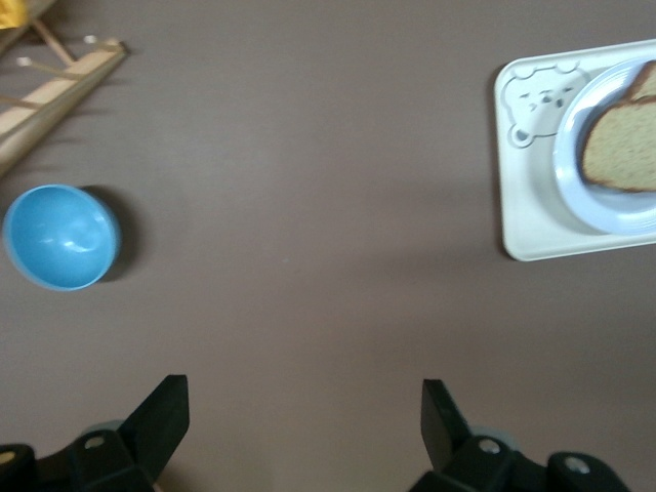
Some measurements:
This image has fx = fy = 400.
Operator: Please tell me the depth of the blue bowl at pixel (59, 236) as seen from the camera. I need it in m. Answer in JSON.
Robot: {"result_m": 0.533}
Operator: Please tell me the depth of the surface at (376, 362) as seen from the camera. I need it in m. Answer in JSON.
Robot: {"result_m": 0.587}
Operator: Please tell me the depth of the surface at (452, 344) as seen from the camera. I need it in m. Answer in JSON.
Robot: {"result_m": 0.583}
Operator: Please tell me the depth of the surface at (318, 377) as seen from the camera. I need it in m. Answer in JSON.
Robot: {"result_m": 0.590}
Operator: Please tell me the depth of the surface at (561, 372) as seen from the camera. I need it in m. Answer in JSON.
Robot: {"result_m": 0.592}
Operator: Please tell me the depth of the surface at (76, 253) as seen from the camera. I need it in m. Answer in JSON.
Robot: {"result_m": 0.540}
